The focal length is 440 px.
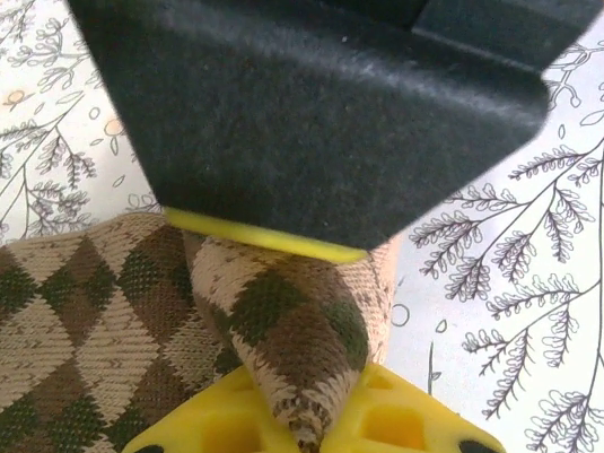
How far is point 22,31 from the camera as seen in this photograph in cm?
21.3

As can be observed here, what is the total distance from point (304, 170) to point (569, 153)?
0.404 ft

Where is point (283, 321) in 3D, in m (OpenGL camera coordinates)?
(-0.003, -0.016, -0.074)

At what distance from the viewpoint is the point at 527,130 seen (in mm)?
55

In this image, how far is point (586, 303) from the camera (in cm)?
11.9

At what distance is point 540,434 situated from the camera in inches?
4.12

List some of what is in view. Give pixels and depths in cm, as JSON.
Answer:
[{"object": "argyle sock", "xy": [62, 333], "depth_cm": 11.9}]

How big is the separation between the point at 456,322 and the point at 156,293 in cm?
8.2

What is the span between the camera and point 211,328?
9.0 cm

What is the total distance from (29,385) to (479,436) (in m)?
0.11

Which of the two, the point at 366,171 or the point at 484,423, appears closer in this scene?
the point at 366,171

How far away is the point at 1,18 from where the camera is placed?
0.22m

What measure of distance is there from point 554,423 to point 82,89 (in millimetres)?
204

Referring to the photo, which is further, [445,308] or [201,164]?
[445,308]

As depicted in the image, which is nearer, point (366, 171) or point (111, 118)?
point (366, 171)

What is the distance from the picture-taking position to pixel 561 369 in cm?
11.1

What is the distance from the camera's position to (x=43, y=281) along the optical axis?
0.412 ft

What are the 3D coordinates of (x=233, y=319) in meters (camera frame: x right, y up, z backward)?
(-0.013, -0.017, -0.080)
